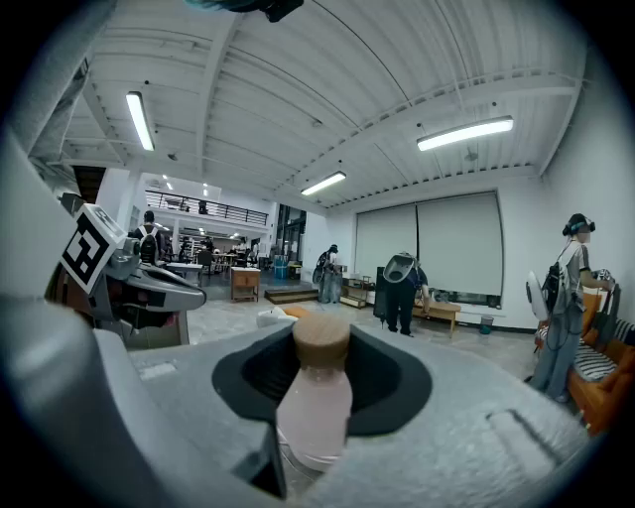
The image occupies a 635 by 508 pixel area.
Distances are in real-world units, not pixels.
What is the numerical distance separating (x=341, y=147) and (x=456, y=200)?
260.6cm

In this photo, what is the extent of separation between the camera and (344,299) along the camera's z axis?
12.376ft

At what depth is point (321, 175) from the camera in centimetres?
299.3

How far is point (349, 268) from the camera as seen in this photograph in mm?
4198

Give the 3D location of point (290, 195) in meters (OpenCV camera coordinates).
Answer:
(-0.910, -1.549, 4.105)

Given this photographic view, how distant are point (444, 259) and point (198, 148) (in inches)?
195.64

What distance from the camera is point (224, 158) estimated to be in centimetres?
232.6

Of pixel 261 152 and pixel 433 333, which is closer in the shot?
pixel 433 333

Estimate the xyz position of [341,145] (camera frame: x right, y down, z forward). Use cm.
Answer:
(30.7, -162.3, 203.9)

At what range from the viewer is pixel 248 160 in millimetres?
2473

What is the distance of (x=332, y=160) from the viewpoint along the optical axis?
243.4 cm

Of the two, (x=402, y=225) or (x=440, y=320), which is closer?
(x=440, y=320)

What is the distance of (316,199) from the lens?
14.422ft

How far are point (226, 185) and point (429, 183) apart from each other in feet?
15.219

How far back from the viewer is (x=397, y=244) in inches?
134.60

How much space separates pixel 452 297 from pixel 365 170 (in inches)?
123.16

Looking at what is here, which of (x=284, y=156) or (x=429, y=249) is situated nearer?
(x=284, y=156)

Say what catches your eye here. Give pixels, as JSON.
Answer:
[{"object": "tan cap", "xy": [320, 339]}, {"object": "pale pink bottle", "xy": [316, 403]}]
